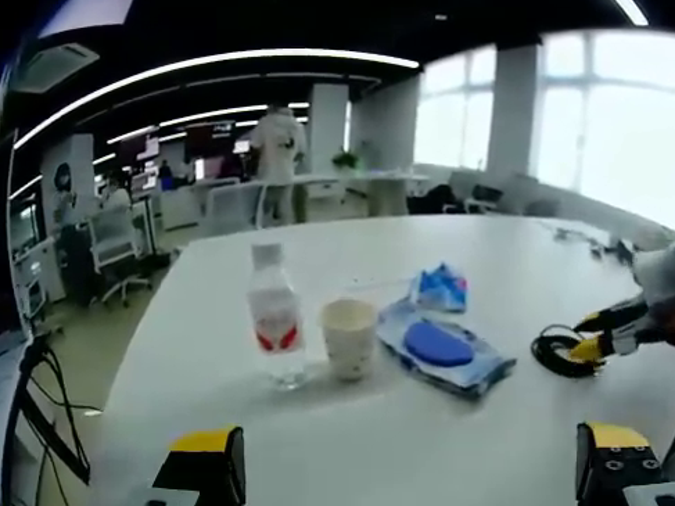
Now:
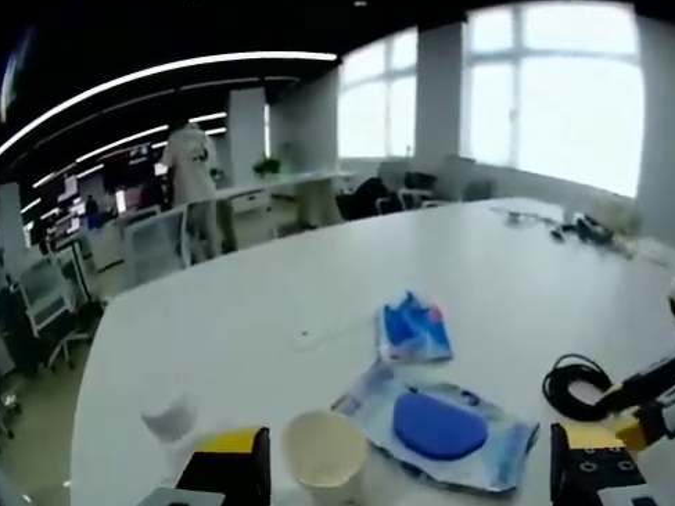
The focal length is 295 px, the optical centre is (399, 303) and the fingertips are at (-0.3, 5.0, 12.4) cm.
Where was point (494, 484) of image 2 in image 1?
[464, 383]
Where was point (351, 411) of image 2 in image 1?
[376, 322]
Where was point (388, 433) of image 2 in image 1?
[398, 341]
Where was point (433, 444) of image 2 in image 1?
[428, 352]
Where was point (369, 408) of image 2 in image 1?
[389, 324]
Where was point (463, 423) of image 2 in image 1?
[455, 346]
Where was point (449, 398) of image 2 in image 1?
[452, 331]
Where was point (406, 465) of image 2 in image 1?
[404, 359]
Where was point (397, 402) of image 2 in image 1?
[411, 326]
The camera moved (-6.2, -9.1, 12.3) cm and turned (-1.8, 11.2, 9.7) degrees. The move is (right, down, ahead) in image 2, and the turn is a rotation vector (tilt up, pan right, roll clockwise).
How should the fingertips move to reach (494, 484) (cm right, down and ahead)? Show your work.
In image 1: (464, 383)
Lens distortion: too large to triangulate
Depth ≈ 22.4 cm
Right of the camera ≈ 8.7 cm
Down from the camera ≈ 16.6 cm
From the fingertips = (right, down, depth) - fingertips = (8.7, 16.6, 22.4) - (-0.3, 5.0, 12.4) = (9.0, 11.6, 10.0) cm
Between the fingers? no
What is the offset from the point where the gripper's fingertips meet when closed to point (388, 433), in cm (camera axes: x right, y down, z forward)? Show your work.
In image 1: (398, 341)
Lens distortion: too large to triangulate
Depth ≈ 29.0 cm
Right of the camera ≈ -1.1 cm
Down from the camera ≈ 13.6 cm
From the fingertips = (right, down, depth) - fingertips = (-1.1, 13.6, 29.0) - (-0.3, 5.0, 12.4) = (-0.8, 8.6, 16.6) cm
Between the fingers? no
